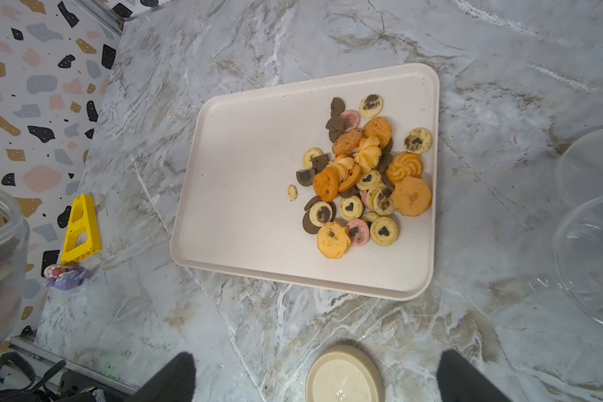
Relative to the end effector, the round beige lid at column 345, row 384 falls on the right.
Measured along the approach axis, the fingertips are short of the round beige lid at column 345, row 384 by 4.2 inches.
